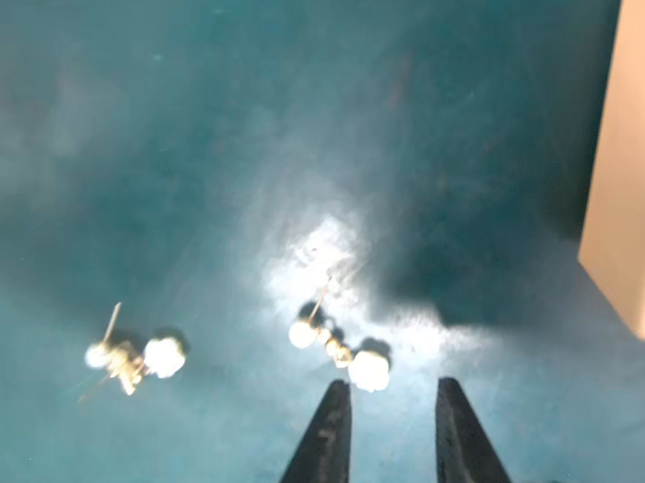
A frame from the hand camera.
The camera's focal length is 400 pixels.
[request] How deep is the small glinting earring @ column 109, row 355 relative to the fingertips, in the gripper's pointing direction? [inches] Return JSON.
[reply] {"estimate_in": 1.3}
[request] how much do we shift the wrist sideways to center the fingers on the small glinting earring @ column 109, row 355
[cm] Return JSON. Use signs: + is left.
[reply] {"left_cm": 9.4}
